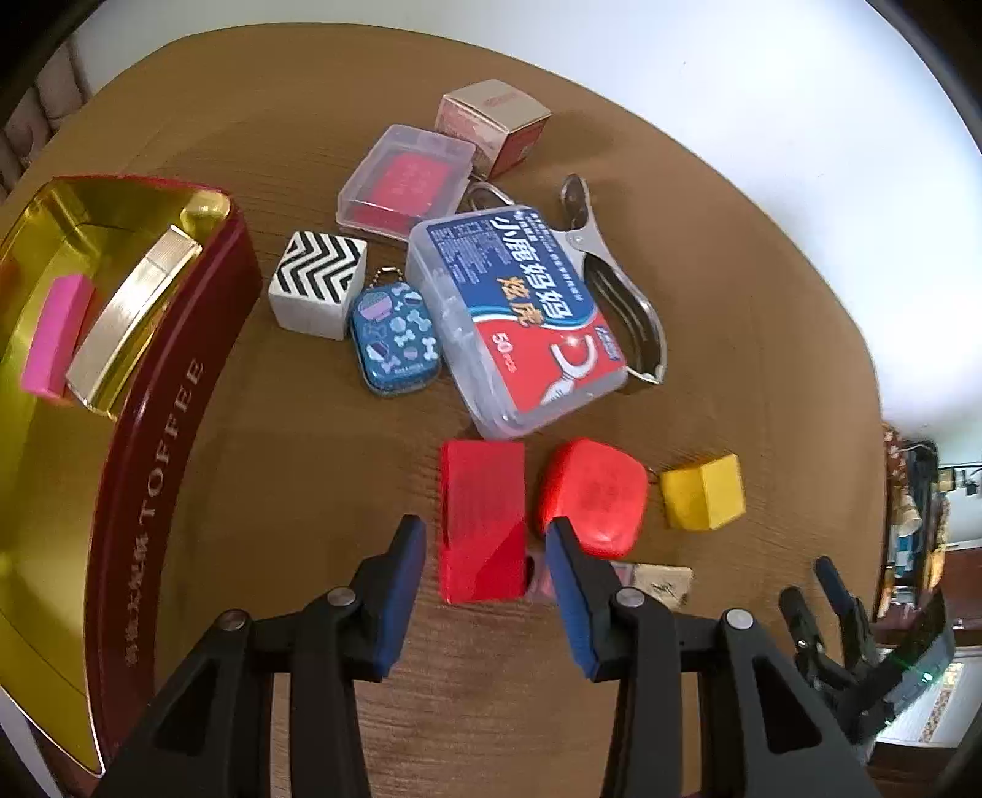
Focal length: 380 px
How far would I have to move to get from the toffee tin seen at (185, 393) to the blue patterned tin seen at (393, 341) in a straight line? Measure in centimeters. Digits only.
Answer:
8.1
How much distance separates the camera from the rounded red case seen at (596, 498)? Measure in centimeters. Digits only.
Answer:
14.4
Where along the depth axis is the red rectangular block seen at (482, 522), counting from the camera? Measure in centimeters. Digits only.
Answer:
13.6
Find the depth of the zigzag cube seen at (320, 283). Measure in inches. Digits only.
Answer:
4.6
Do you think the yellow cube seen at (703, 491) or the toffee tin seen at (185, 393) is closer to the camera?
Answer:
toffee tin
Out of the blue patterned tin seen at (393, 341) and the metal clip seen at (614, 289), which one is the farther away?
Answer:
metal clip
